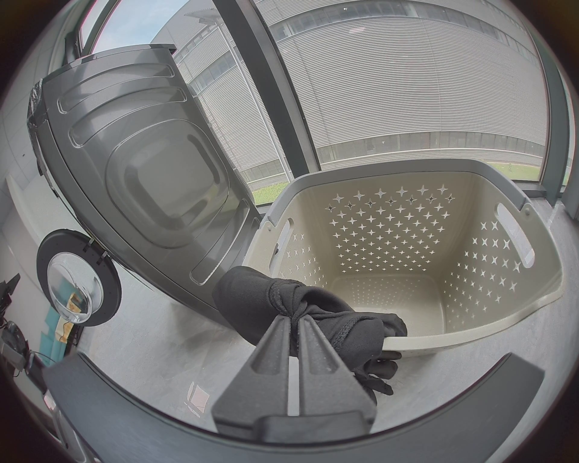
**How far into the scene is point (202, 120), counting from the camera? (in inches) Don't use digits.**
thirteen inches

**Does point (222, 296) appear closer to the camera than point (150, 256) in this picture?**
yep

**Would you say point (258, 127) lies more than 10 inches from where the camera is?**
yep

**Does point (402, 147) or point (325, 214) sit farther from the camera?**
point (402, 147)

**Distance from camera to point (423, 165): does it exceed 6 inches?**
yep

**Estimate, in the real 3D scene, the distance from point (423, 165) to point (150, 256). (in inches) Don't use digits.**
twenty inches

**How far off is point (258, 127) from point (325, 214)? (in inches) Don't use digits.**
twenty-one inches

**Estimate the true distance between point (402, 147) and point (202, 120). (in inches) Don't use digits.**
twenty-seven inches

